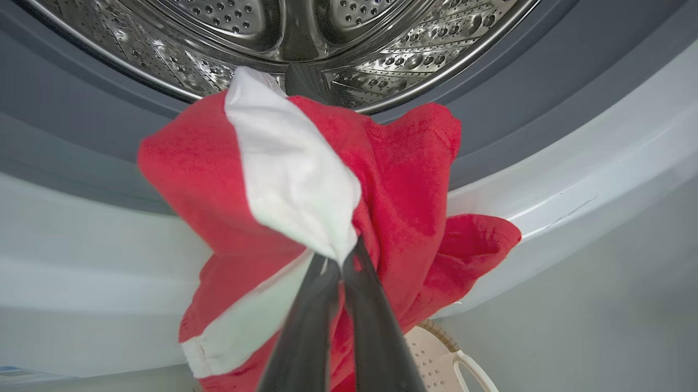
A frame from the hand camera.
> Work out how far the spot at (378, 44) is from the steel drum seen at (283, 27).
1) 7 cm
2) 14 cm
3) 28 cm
2
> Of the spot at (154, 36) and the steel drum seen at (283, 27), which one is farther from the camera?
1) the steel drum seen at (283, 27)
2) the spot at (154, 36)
1
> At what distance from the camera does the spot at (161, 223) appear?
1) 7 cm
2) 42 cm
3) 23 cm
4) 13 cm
4
